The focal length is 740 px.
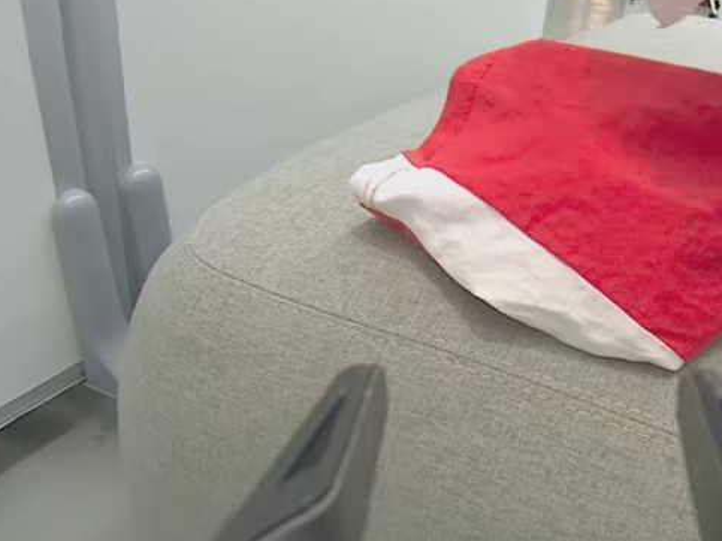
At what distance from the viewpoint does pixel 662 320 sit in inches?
10.89

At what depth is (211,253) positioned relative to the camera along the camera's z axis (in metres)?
0.388

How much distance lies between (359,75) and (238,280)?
622 mm

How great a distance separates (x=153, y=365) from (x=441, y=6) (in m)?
0.819

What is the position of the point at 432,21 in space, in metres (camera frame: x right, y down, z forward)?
(0.105, -0.347, 1.050)

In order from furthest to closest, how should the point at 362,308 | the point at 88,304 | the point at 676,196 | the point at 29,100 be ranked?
the point at 88,304 → the point at 29,100 → the point at 362,308 → the point at 676,196

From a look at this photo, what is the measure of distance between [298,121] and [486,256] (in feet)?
1.943

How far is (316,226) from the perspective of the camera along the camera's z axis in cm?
38.0

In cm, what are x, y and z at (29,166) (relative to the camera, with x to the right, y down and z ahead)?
(-24.3, -7.6, 60.7)

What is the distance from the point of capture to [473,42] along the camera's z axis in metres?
1.172

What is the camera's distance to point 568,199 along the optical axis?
0.295m

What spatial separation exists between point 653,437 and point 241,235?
0.743 ft

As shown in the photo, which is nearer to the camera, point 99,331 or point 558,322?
point 558,322

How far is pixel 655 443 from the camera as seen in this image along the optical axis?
10.63 inches

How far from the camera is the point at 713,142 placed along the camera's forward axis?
0.955 ft

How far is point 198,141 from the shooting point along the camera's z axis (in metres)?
0.746

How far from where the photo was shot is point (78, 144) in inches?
25.11

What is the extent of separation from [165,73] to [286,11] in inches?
6.61

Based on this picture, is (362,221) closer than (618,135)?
No

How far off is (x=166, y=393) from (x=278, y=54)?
1.668 feet

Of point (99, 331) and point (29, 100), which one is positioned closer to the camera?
point (29, 100)

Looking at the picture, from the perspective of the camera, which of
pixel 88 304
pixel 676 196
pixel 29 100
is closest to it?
pixel 676 196

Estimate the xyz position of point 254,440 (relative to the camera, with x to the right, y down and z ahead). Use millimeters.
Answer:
(-49, 80, 352)
